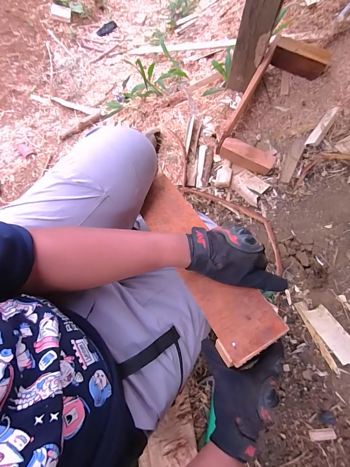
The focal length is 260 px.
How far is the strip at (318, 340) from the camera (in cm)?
62.5
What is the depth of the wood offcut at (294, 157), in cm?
84.5
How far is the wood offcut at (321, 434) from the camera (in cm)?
52.6
